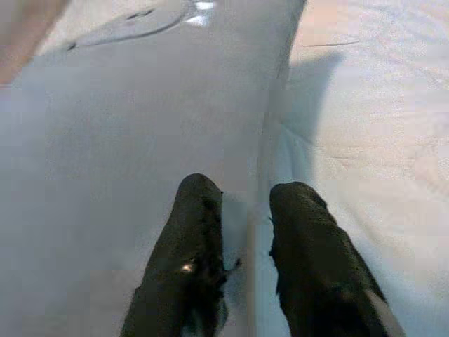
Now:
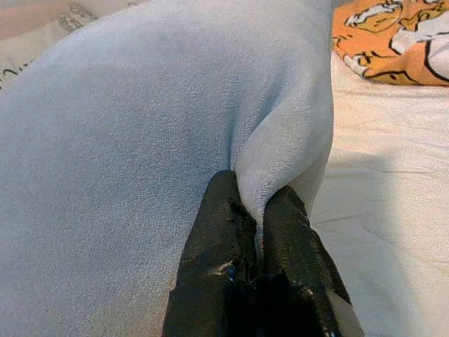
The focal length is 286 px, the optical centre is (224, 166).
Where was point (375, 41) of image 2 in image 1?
out of view
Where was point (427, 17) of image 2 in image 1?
out of view
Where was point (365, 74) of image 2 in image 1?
out of view
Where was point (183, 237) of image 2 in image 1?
moved
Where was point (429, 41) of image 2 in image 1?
out of view
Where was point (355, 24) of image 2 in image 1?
out of view
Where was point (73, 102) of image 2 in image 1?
out of view
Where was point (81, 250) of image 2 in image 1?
out of view
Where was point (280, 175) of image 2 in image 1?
moved
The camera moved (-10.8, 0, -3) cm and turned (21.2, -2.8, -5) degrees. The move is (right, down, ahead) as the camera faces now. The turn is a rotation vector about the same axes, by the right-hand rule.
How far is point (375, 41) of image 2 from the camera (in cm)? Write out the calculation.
Match in image 1: out of view, so can't triangulate
Depth ≈ 62.6 cm
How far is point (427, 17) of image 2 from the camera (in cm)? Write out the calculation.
Match in image 1: out of view, so can't triangulate
Depth ≈ 60.6 cm
